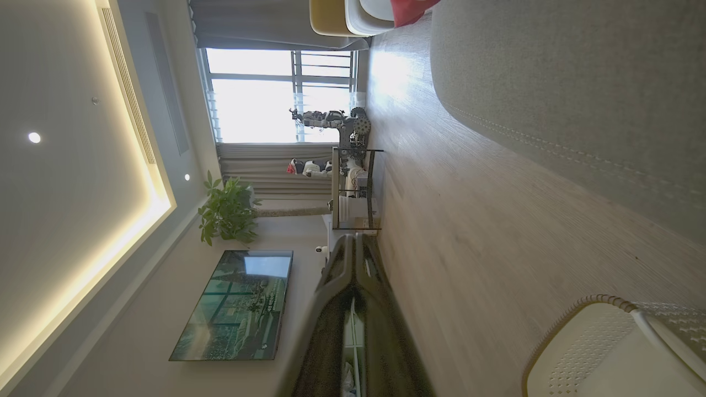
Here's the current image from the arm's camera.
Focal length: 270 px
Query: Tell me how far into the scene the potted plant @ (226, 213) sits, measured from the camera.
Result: 11.2 feet
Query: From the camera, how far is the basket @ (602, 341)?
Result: 1.1 feet
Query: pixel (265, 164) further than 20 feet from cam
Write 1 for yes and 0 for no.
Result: 0
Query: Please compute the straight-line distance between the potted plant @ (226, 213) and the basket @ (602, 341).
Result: 11.8 feet
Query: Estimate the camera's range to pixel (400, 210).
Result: 6.3 feet
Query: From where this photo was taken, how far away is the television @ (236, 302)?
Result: 7.8 feet
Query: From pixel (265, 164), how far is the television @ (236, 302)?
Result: 7.1 feet
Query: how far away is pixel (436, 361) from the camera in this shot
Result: 4.2 feet
